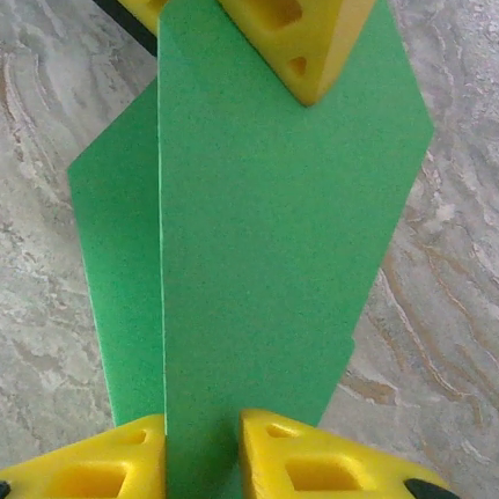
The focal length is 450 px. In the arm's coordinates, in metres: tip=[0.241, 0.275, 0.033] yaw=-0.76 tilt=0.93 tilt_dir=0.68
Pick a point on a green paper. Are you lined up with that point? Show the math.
Green paper: pixel (112, 176)
Spot straight below the gripper: (208, 434)
Gap right in the image: about -0.024 m
Gap up in the image: about 0.071 m
Image right, in the arm's axes = (cos(yaw), sin(yaw)) = (cos(-0.76), sin(-0.76)) = (0.725, -0.689)
Image up, in the arm's axes = (-sin(yaw), cos(yaw)) = (0.689, 0.725)
Move = gap right * image right + gap up * image up = -0.024 * (0.725, -0.689) + 0.071 * (0.689, 0.725) = (0.032, 0.068) m
New position = tip + move = (0.241, 0.275) + (0.032, 0.068) = (0.273, 0.343) m
Distance to move = sqrt(0.032^2 + 0.068^2) = 0.075 m
Lined up (within 0.02 m)? 0.075 >= 0.02, so no
